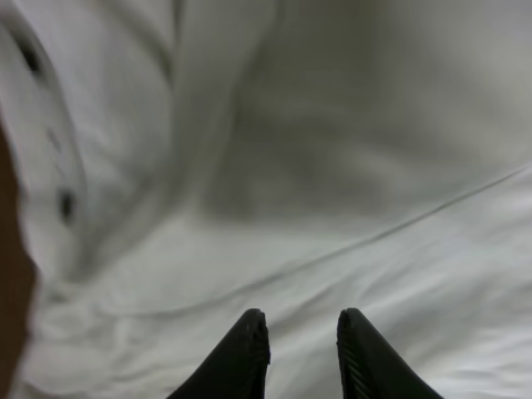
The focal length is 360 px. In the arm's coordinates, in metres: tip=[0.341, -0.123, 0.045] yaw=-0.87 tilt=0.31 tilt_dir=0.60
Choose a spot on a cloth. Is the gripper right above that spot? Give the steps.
Cloth: at (302, 159)
Where the gripper would land: (296, 265)
Error right in the picture ≈ 0.001 m
Error up in the picture ≈ 0.043 m
Picture right, in the arm's axes = (cos(yaw), sin(yaw)) = (cos(-0.87), sin(-0.87)) = (0.645, -0.764)
Picture up, in the arm's axes = (-sin(yaw), cos(yaw)) = (0.764, 0.645)
Move = error right * picture right + error up * picture up = 0.001 * (0.645, -0.764) + 0.043 * (0.764, 0.645) = (0.033, 0.027) m
Target = tip + move = (0.341, -0.123) + (0.033, 0.027) = (0.374, -0.096) m
Distance to move = sqrt(0.033^2 + 0.027^2) = 0.043 m
Lined up (within 0.02 m)? 0.043 >= 0.02, so no
